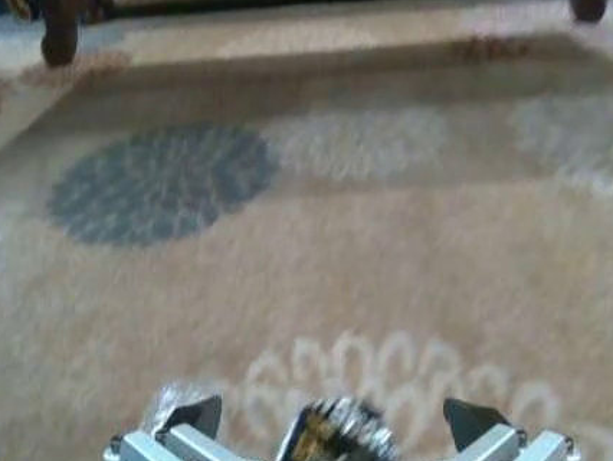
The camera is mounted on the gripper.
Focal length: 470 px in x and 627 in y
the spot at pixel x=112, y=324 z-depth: 49.9cm
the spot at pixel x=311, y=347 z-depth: 45.2cm
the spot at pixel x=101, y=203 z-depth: 70.4cm
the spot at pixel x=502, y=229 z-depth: 57.4cm
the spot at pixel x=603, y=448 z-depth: 34.9cm
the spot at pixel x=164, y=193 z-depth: 71.1cm
